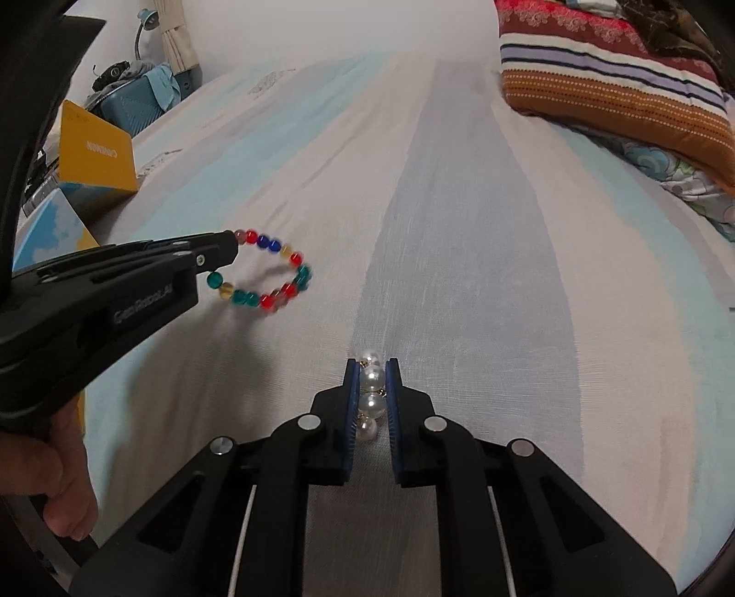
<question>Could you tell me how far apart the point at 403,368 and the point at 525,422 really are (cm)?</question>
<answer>Approximately 7.6 centimeters</answer>
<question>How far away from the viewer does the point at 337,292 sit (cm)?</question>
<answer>Approximately 18.3 centimeters</answer>
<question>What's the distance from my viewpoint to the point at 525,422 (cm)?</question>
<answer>Approximately 12.8 centimeters</answer>
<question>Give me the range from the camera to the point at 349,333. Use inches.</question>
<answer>Approximately 6.5 inches</answer>
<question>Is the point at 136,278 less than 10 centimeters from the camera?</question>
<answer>Yep</answer>
